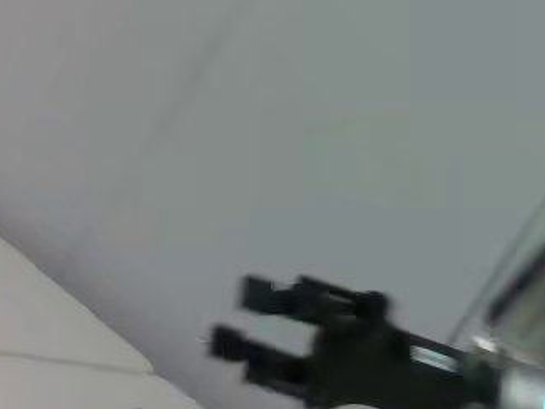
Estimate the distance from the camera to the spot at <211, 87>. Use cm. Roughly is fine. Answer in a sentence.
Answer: It's roughly 108 cm from the lens.
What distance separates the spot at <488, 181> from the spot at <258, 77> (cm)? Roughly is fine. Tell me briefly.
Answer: roughly 27 cm
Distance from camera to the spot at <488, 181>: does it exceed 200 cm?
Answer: No.
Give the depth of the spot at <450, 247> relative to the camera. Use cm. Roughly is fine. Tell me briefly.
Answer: Estimated at 97 cm.
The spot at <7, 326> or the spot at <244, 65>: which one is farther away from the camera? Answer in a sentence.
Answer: The spot at <244, 65> lies farther out.
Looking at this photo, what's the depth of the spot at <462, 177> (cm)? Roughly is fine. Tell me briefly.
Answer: Depth: 98 cm.
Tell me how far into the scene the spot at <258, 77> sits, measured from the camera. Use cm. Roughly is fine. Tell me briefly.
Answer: Close to 107 cm.
